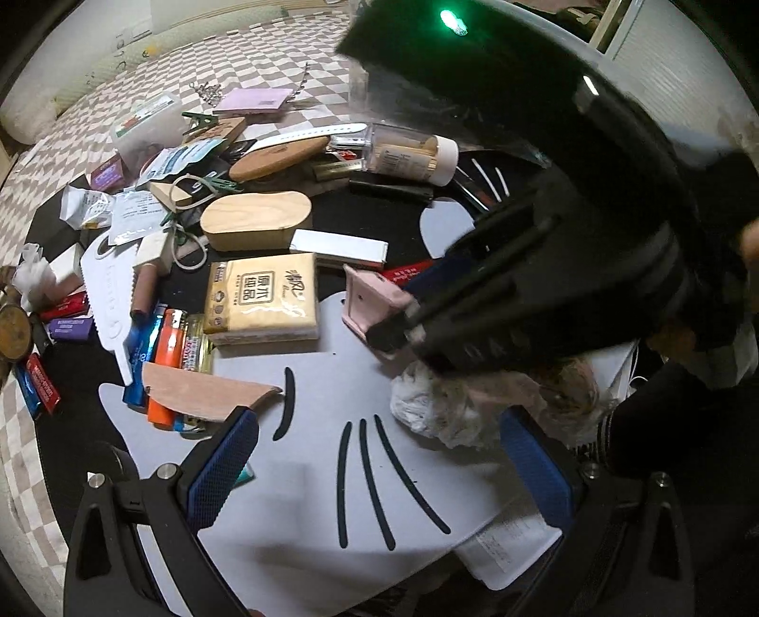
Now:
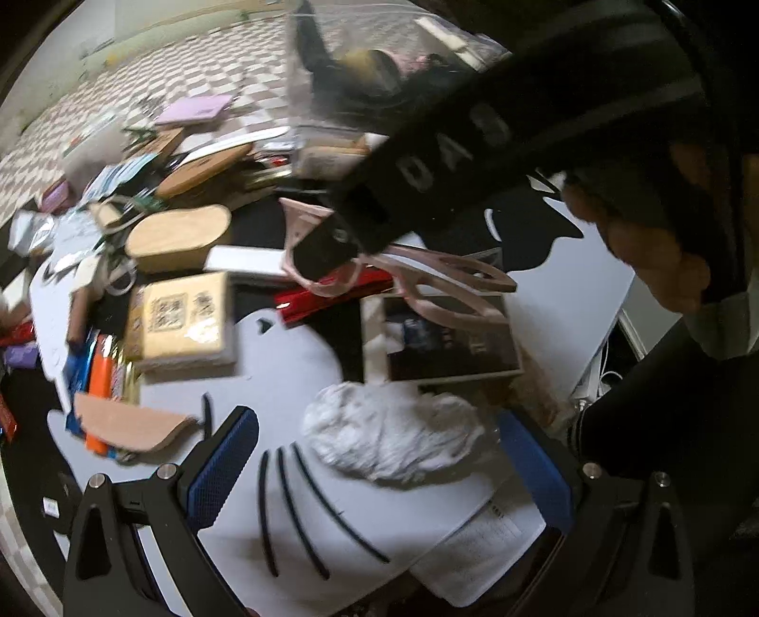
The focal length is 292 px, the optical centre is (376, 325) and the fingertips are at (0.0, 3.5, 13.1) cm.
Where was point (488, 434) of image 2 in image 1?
[540, 415]
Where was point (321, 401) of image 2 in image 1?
[412, 373]
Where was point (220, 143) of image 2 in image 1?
[289, 134]
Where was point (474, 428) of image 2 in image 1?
[539, 403]
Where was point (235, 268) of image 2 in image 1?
[320, 251]
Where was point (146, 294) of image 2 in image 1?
[229, 269]
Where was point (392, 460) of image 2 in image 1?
[472, 429]
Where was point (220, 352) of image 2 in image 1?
[312, 326]
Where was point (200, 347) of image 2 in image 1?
[292, 321]
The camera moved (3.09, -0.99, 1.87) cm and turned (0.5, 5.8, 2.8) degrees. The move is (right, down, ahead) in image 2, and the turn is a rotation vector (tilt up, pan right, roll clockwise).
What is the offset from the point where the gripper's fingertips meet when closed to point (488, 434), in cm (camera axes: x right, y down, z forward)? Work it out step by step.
Same point in image 1: (540, 415)
Lens distortion: too large to triangulate
Depth ≈ 17.1 cm
Right of the camera ≈ 7.3 cm
Down from the camera ≈ 7.1 cm
From the fingertips = (right, down, depth) - fingertips = (7.3, 7.1, 17.1) - (0.0, 3.5, 13.1) = (7.3, 3.6, 4.0) cm
Between the fingers? no
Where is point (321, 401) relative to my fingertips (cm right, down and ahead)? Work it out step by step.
Same point in image 1: (412, 373)
Lens distortion: small
Without the rotation = (412, 373) rotated by (-0.5, -5.8, -2.8) degrees = (385, 374)
Parallax in x = 385 - 321 = 64 px
Pixels from centre = 385 - 376 = 9 px
Depth = (focal length * move right - pixels from centre * move ahead) / parallax = (292 * 3.09 - 9 * 1.87) / 64 = (902.28 - 16.83) / 64 = 885.45 / 64 = 13.8 cm
Right of the camera = (x - centre x) * depth / focal length = (321 - 376) * 13.8 / 292 = -2.6 cm
Down from the camera = (y - centre y) * depth / focal length = (401 - 325) * 13.8 / 292 = 3.6 cm
From the fingertips = (right, down, depth) - fingertips = (-2.6, 3.6, 13.8) - (0.0, 3.5, 13.1) = (-2.6, 0.1, 0.7) cm
Between the fingers? maybe
